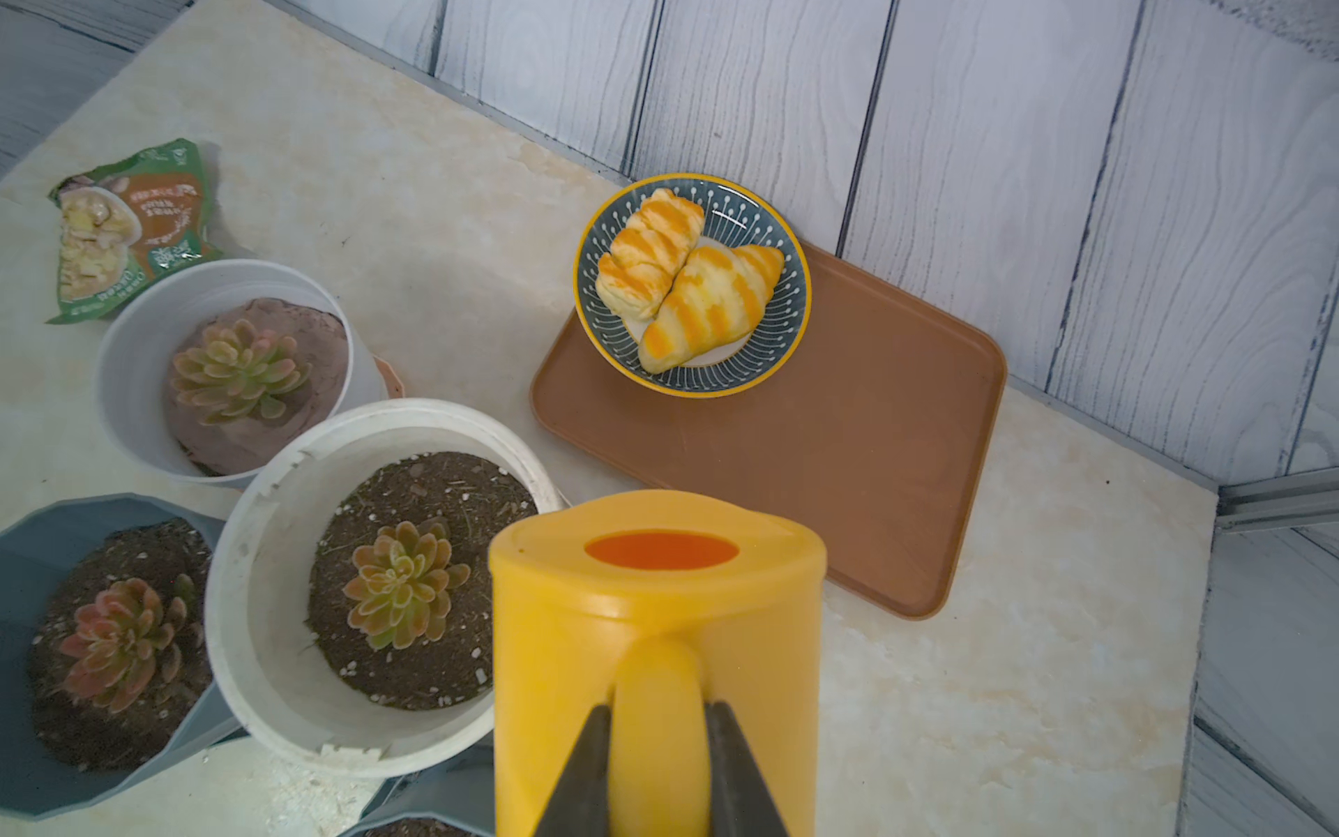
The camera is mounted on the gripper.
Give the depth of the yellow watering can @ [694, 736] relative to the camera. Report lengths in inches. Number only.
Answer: 3
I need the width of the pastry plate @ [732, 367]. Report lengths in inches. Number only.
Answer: 8
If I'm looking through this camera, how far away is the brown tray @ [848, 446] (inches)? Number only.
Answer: 17
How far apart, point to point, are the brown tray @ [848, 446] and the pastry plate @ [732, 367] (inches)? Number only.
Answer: 5
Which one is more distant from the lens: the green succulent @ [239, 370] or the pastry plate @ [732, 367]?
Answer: pastry plate
